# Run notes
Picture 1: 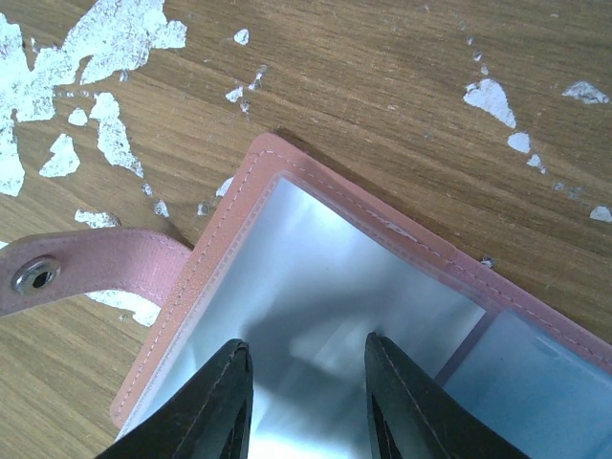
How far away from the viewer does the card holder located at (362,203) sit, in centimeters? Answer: 9.6cm
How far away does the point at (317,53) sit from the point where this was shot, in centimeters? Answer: 9.8cm
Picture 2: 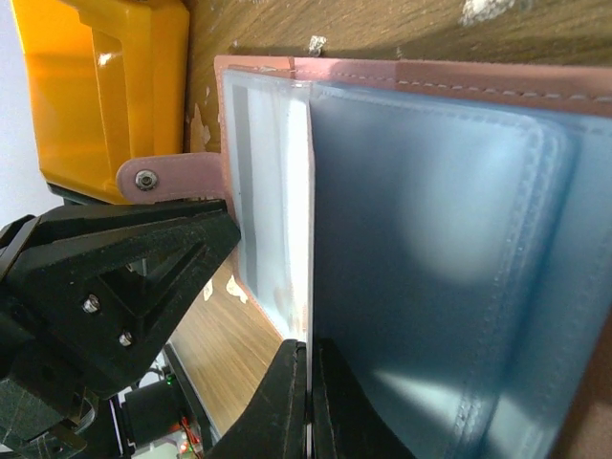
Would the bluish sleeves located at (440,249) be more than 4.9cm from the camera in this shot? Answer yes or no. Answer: yes
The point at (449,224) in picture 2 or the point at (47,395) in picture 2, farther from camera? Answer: the point at (47,395) in picture 2
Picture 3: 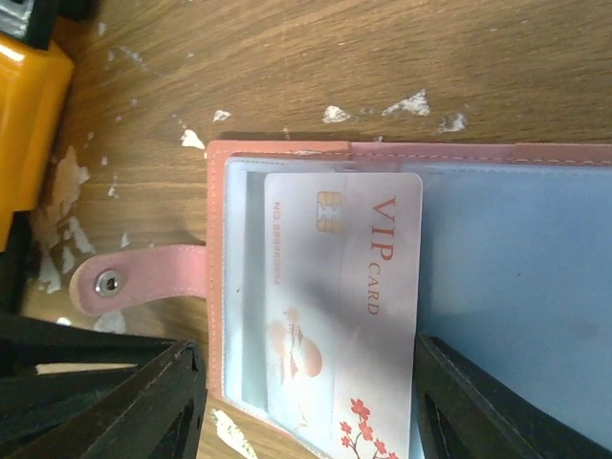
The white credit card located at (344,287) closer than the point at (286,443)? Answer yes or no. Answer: yes
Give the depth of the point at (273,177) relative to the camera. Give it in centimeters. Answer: 11.9cm
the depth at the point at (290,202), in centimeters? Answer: 11.4cm
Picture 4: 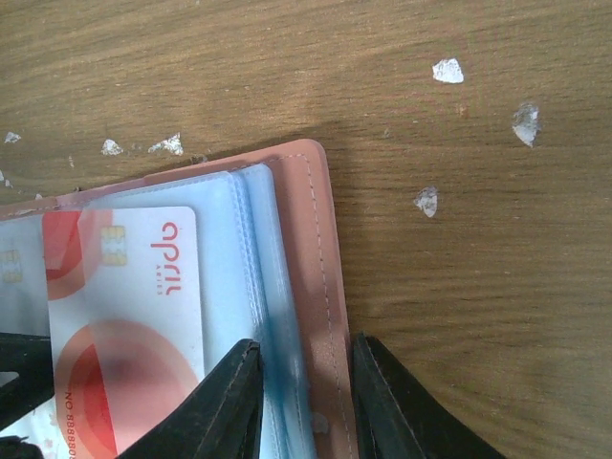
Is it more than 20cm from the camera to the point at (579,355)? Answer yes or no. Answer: no
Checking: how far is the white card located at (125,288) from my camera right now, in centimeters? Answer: 10.3cm
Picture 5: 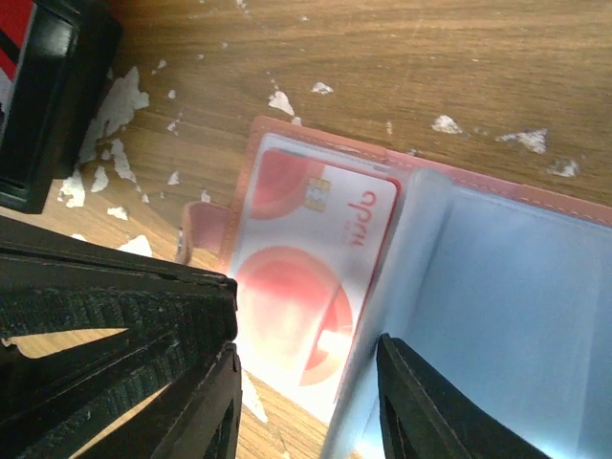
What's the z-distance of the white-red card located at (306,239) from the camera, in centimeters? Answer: 13.5cm
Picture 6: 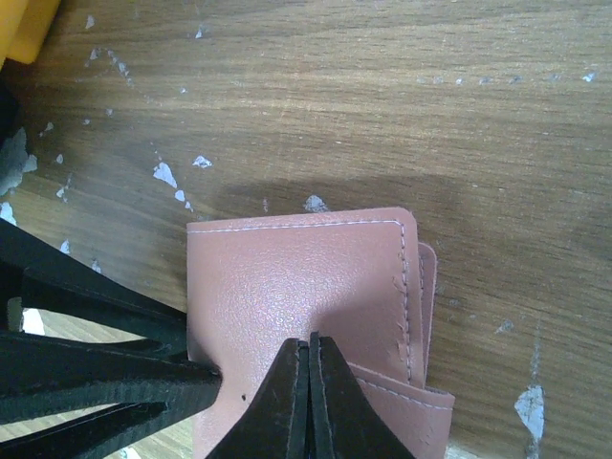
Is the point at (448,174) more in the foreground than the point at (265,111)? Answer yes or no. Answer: yes
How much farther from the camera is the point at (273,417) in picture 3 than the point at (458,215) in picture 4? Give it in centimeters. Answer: 4.2cm
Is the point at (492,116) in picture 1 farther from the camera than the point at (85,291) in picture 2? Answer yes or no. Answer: no
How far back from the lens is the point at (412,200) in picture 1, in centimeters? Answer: 9.3cm
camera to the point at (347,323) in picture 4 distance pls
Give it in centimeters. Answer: 9.3cm
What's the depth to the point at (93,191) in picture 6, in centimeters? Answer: 16.5cm
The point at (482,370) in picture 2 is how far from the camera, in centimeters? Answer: 7.1cm
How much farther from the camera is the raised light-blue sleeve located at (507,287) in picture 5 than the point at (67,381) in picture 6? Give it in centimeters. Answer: 2.6cm
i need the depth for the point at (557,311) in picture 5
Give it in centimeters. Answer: 10.2cm
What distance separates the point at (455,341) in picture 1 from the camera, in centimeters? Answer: 8.7cm
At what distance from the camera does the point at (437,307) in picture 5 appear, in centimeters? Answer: 11.9cm
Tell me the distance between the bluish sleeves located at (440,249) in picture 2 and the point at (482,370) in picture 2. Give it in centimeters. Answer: 2.4cm
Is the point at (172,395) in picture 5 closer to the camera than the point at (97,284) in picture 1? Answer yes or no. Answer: yes
